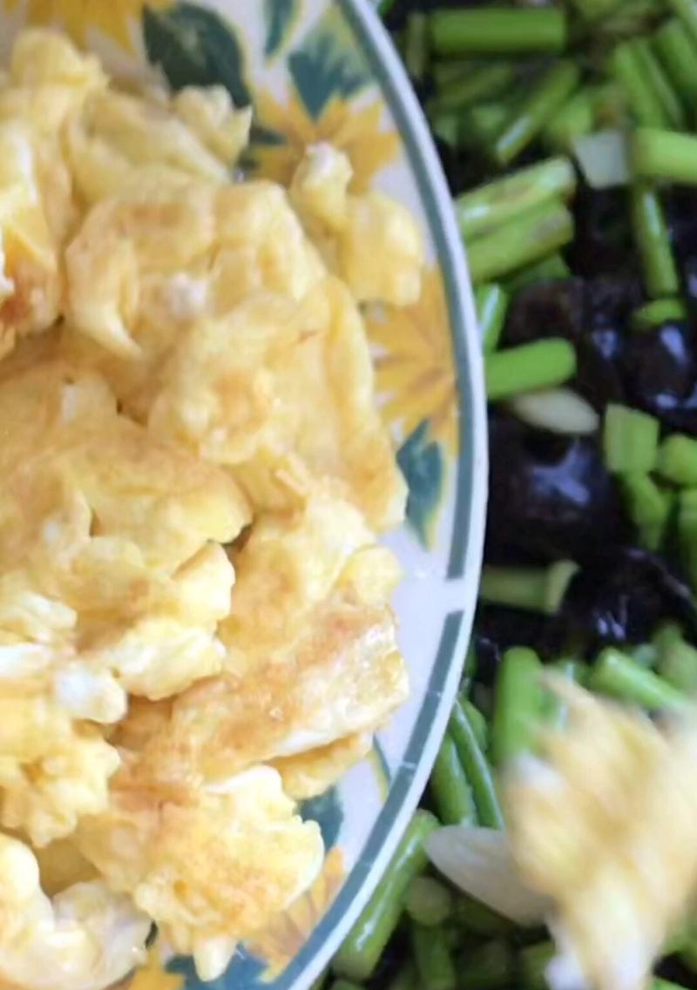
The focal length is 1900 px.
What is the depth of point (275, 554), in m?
0.310
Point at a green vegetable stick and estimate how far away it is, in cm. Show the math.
Location: (384, 904)
Edge pixels: (347, 977), (429, 815)
Size in pixels = √((429 - 347)² + (977 - 815)²) = 182 px
Physical size ≈ 3.7 cm
Distance from the camera = focal length · physical size / size in pixels = 1900 · 3.7 / 182 = 38.6 cm
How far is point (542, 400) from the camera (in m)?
0.384
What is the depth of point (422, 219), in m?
0.328
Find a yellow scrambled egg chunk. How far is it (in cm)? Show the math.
Location: (289, 653)
Edge pixels: (204, 778), (370, 535)
Size in pixels = √((370 - 204)² + (778 - 535)²) = 294 px
Physical size ≈ 4.8 cm
Distance from the camera = focal length · physical size / size in pixels = 1900 · 4.8 / 294 = 31.0 cm
